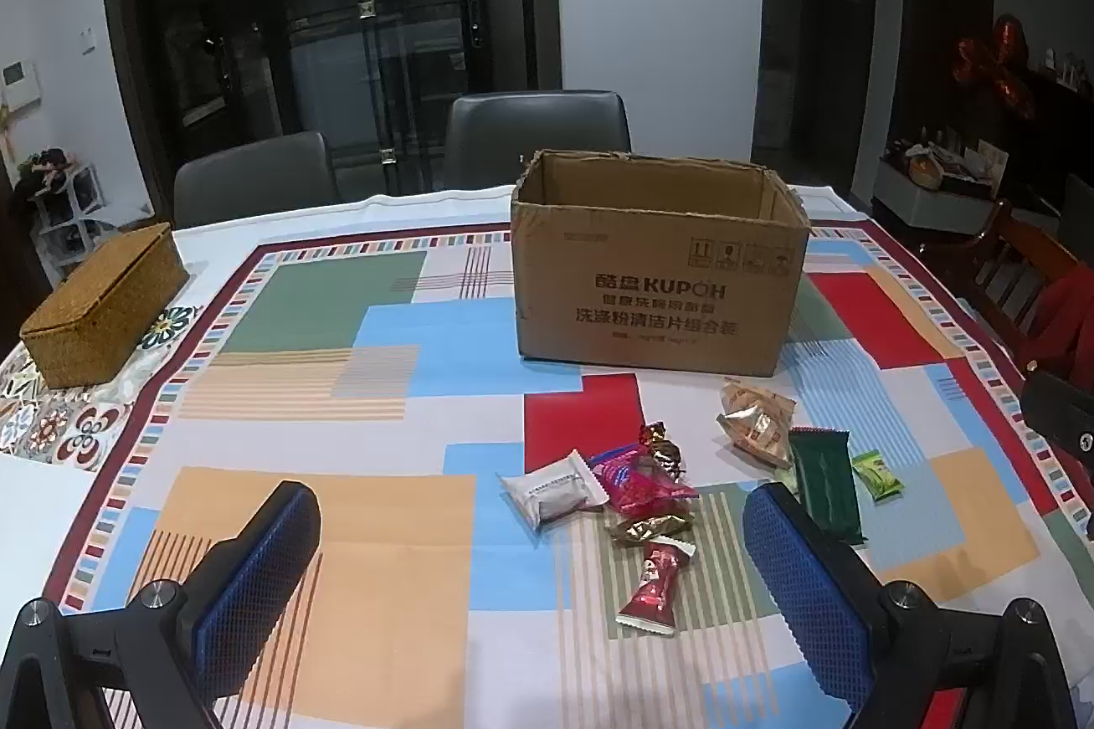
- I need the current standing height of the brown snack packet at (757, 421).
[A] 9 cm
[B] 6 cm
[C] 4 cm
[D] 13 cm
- C
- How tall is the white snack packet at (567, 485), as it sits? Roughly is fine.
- 3 cm
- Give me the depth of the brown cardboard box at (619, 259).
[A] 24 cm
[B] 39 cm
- B
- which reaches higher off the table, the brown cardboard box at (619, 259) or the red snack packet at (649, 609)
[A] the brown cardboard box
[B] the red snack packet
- A
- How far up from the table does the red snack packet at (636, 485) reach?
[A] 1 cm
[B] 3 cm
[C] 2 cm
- B
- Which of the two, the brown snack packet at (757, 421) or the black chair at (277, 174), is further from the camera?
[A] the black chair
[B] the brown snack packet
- A
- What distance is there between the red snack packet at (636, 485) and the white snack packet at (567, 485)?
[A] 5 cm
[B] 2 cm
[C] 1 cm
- A
